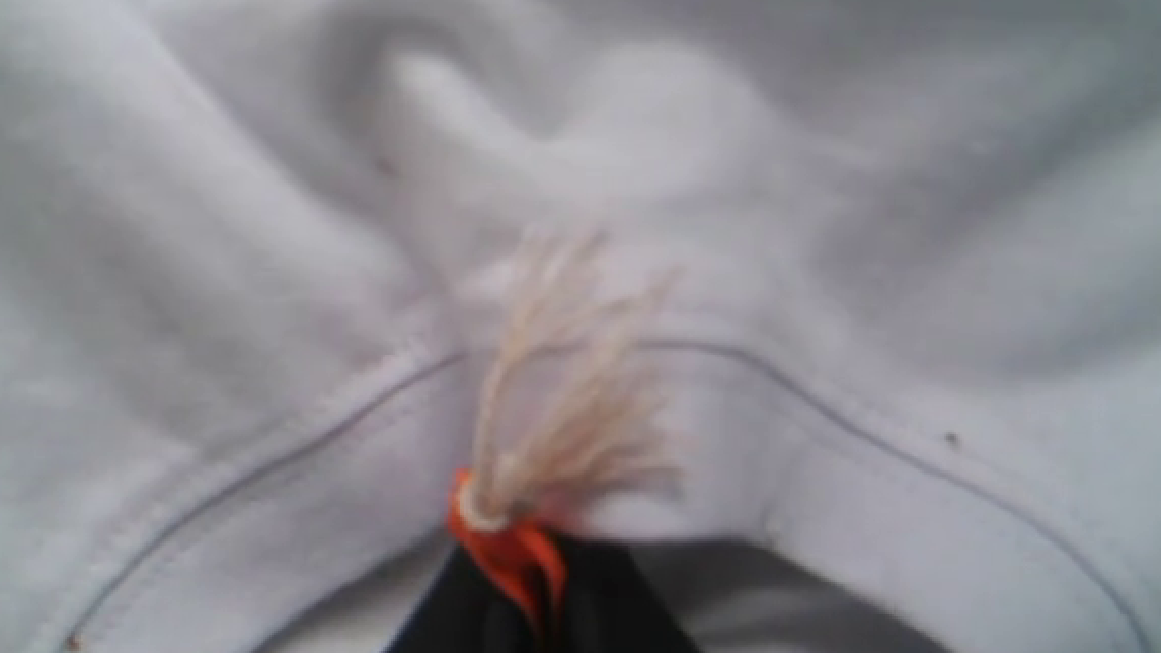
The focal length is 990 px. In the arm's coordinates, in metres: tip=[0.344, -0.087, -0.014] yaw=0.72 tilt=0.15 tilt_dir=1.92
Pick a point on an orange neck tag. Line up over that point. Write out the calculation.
Orange neck tag: at (507, 552)
Where the gripper would land: (543, 552)
Gap right in the picture: about -0.005 m
Gap up in the picture: about 0.011 m
Picture right, in the arm's axes = (cos(yaw), sin(yaw)) = (cos(0.72), sin(0.72)) = (0.752, 0.659)
Picture up, in the arm's axes = (-sin(yaw), cos(yaw)) = (-0.659, 0.752)
Move = gap right * picture right + gap up * picture up = -0.005 * (0.752, 0.659) + 0.011 * (-0.659, 0.752) = (-0.011, 0.005) m
Goal = tip + move = (0.344, -0.087) + (-0.011, 0.005) = (0.333, -0.082) m
Distance to move = sqrt((-0.011)^2 + 0.005^2) = 0.012 m
Lined up before moving (within 0.02 m)? 0.012 < 0.02, so yes
